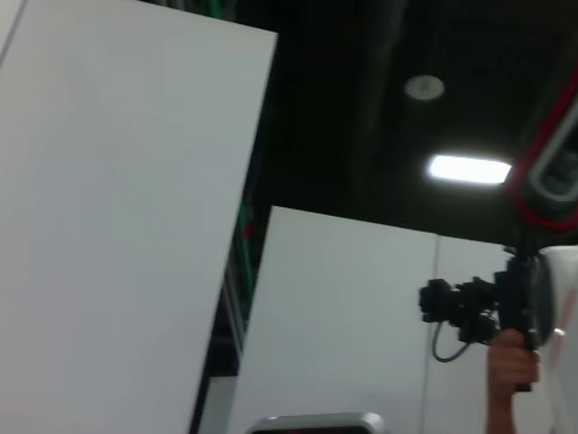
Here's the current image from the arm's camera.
Prompt: I'd like to know which is nearer the camera: the spot at pixel [470, 198] or the spot at pixel [425, 34].
A) the spot at pixel [425, 34]
B) the spot at pixel [470, 198]
Response: A)

Prompt: From where this photo was taken, how far away is the spot at pixel [376, 232]?
A) 0.90 m
B) 3.29 m
C) 0.47 m
D) 1.73 m
Response: D)

Prompt: So how far away from us is the spot at pixel [373, 32] in this picture?
A) 6.45 m
B) 23.98 m
C) 3.34 m
D) 12.43 m
Response: C)

Prompt: Camera-to-spot at pixel [486, 121] range?
A) 2.33 m
B) 11.75 m
C) 3.99 m
D) 6.85 m
Response: C)

